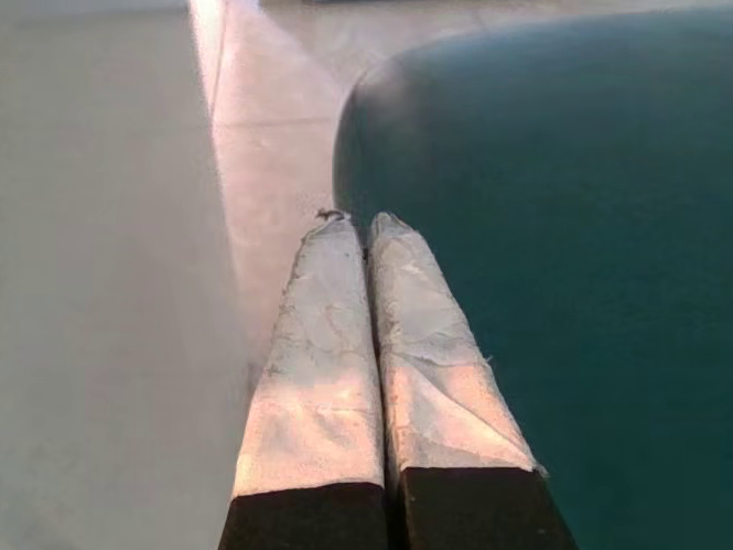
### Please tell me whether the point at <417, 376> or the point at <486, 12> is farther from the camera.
the point at <486, 12>

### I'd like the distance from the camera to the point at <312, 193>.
130 centimeters

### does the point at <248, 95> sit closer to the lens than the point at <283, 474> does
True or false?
false

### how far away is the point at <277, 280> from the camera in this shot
113 centimeters

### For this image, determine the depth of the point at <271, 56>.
166 centimeters

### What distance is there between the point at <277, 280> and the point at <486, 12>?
104 centimeters

